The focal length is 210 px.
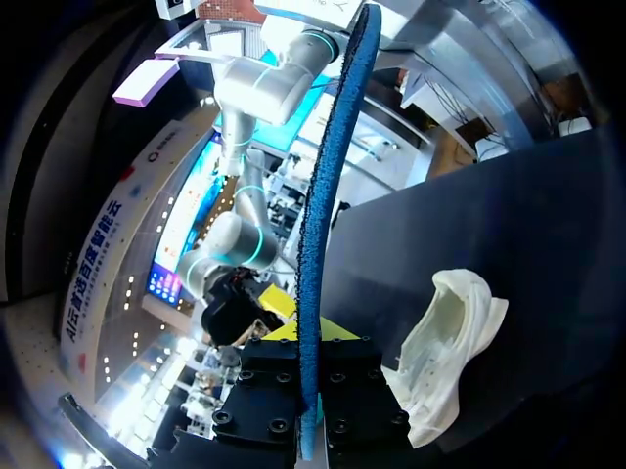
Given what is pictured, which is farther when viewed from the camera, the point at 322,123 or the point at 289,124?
the point at 322,123

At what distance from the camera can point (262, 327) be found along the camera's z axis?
28.6 cm

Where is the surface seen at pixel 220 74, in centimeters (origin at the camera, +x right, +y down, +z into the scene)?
(-18.1, -32.8, 28.4)

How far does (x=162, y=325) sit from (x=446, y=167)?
776.3cm

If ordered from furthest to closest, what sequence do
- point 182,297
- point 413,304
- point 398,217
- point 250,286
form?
1. point 182,297
2. point 398,217
3. point 413,304
4. point 250,286

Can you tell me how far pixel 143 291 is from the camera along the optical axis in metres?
4.84

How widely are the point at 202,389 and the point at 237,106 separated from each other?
569.0cm

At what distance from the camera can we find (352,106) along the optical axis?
0.05 meters

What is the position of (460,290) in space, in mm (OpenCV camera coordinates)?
(162, 56, 178)

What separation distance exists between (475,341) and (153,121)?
5804 mm

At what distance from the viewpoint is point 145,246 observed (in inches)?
177.08

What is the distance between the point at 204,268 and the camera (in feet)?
1.14

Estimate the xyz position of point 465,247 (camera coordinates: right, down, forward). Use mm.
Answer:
(274, 15, 295)

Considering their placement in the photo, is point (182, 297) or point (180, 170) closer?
point (180, 170)

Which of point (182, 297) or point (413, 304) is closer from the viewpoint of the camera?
point (413, 304)

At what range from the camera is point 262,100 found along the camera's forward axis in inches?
12.63

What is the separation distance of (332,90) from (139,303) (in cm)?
731.0

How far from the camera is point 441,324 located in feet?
0.76

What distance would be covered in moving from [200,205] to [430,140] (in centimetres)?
577.8

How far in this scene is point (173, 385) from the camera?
11.926 ft

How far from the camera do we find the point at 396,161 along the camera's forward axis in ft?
7.71

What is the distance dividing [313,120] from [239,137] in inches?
145.45

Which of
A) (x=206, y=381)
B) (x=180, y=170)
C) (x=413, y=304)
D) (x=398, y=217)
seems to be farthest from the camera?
(x=180, y=170)
